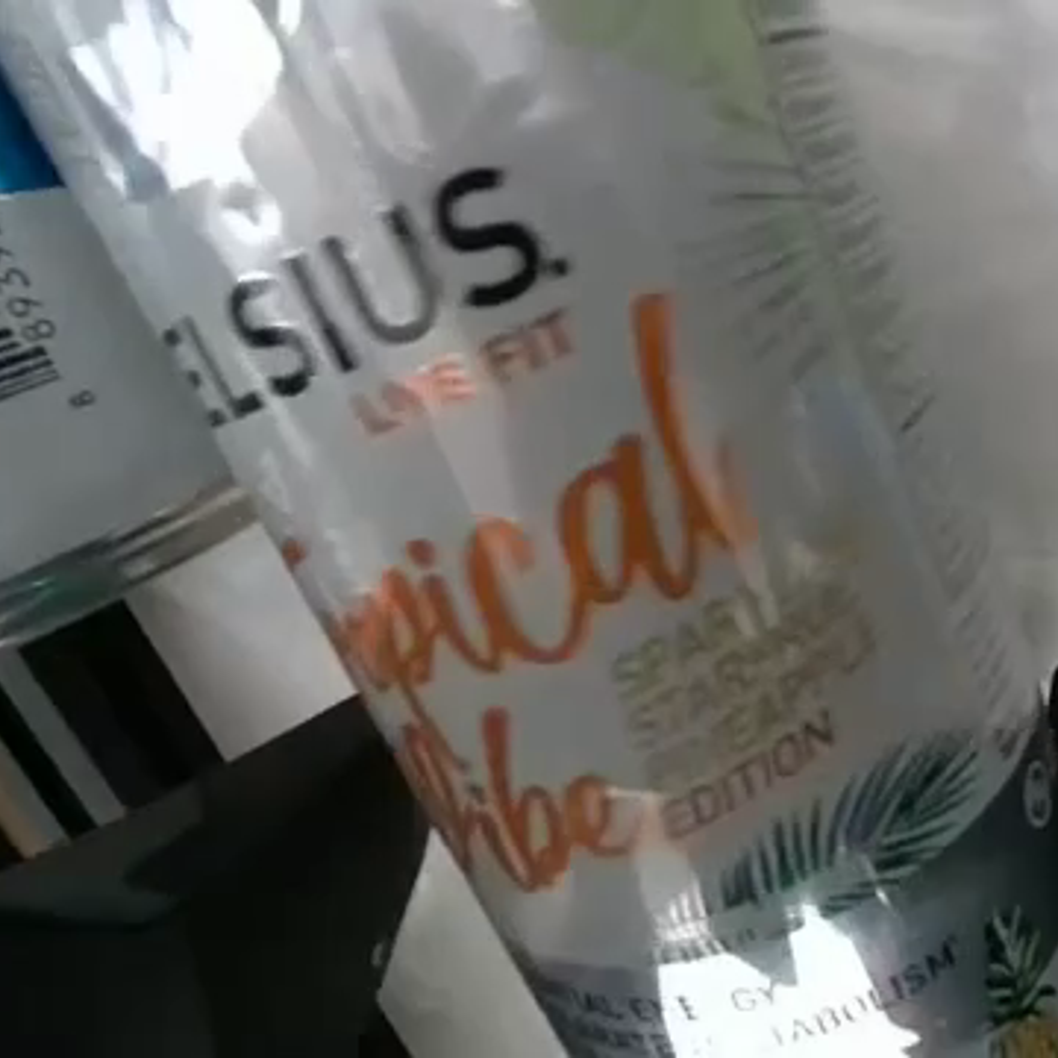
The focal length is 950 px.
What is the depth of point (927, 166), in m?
0.10
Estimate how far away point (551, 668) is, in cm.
6.4
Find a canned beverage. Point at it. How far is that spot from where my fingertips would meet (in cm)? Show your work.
Where the fingertips would meet: at (737, 704), depth: about 11.0 cm
Canned beverage: at (495, 221), depth: about 5.5 cm
Forward = object depth - fingertip depth = 5.5 - 11.0 = -5.5 cm
Right of the fingertips: about -1.9 cm
Down from the fingertips: about -3.8 cm
Total distance = sqrt(forward^2 + right^2 + down^2) = sqrt((-5.5)^2 + (-1.9)^2 + (-3.8)^2) = 6.9 cm
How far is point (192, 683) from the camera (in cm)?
15.8
